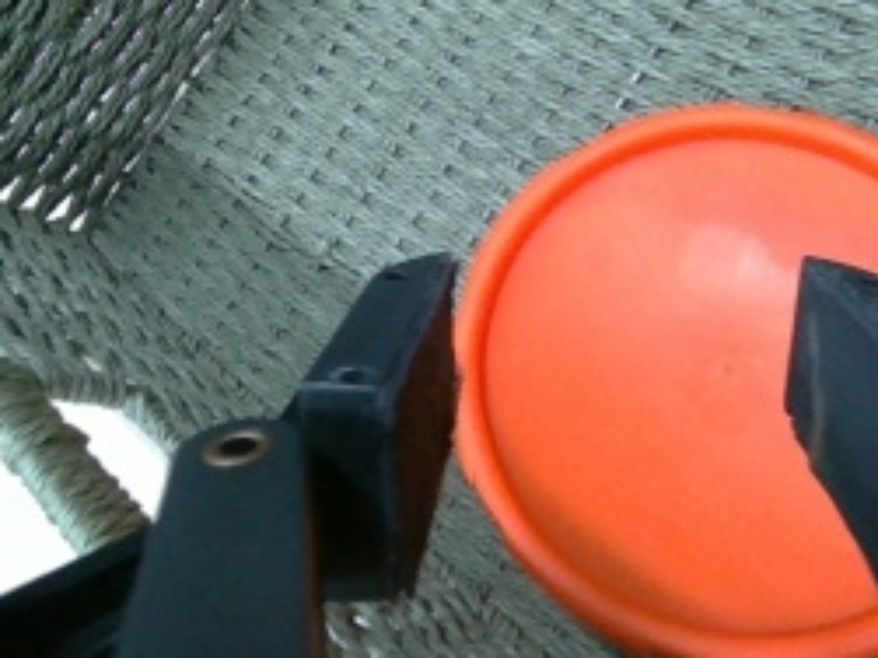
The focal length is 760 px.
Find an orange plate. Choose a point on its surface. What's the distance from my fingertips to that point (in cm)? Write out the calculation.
Where the fingertips would meet: pixel (608, 299), depth: about 11.2 cm
Orange plate: pixel (634, 456), depth: about 21.1 cm
Ahead = object depth - fingertip depth = 21.1 - 11.2 = 9.9 cm
Right of the fingertips: about 1.5 cm
Down from the fingertips: about 4.9 cm
Straight-line distance = sqrt(ahead^2 + right^2 + down^2) = sqrt(9.9^2 + 1.5^2 + 4.9^2) = 11.1 cm
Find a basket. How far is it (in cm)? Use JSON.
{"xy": [131, 162], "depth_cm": 33.6}
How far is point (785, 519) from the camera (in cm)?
19.7
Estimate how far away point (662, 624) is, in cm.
19.5
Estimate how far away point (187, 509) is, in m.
0.060
